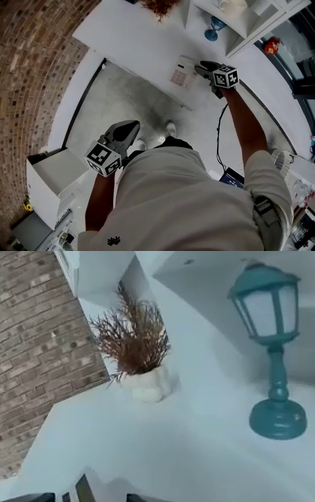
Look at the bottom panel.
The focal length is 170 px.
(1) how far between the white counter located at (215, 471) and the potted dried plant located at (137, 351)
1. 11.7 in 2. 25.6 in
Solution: 1.
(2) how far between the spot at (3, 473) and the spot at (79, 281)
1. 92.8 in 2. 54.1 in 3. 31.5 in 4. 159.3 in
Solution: 2.
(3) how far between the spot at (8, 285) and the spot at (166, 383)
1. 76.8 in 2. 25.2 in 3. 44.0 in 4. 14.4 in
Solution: 3.
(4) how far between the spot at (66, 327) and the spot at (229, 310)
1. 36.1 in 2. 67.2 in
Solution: 1.
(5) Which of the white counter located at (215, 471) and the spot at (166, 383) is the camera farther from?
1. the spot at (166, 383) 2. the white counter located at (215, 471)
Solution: 1.
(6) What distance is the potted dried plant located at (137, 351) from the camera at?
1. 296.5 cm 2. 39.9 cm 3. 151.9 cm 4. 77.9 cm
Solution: 2.
